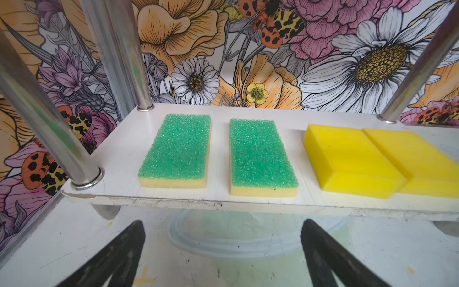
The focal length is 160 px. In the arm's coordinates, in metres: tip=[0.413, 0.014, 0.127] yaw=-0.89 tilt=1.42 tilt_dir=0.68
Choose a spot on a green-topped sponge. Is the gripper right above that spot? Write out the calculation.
Green-topped sponge: at (174, 165)
Spot straight below the gripper: below the image
Error right in the image ~ -0.050 m
Error up in the image ~ 0.078 m
Image right, in the arm's axes = (cos(yaw), sin(yaw)) = (cos(-0.89), sin(-0.89)) = (0.629, -0.777)
Image up, in the arm's axes = (-sin(yaw), cos(yaw)) = (0.777, 0.629)
Move = error right * image right + error up * image up = -0.050 * (0.629, -0.777) + 0.078 * (0.777, 0.629) = (0.029, 0.088) m
New position = tip + move = (0.413, 0.014) + (0.029, 0.088) = (0.442, 0.102) m
Length of the move = sqrt(0.029**2 + 0.088**2) = 0.093 m
Lined up (within 0.02 m)? 0.093 >= 0.02, so no
